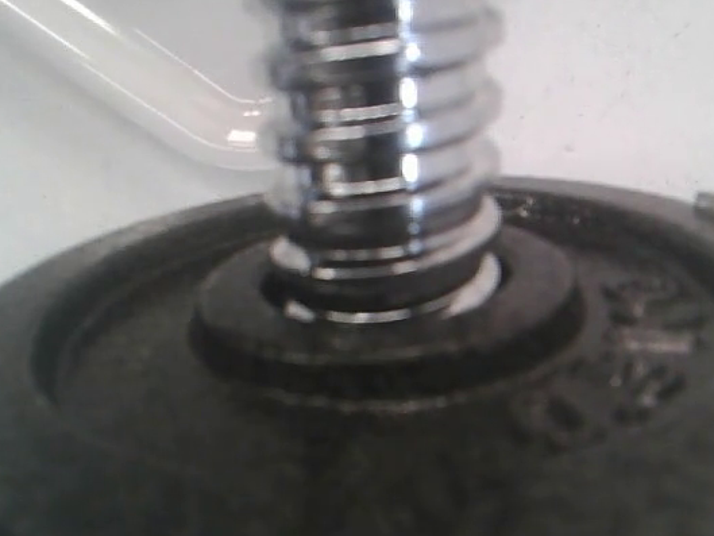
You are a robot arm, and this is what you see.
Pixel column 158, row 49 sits 18.6 centimetres from the camera.
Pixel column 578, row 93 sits 18.6 centimetres from the camera.
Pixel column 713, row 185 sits 18.5 centimetres from the camera.
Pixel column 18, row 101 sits 18.4 centimetres from the camera.
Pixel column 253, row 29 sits 18.6 centimetres from the camera.
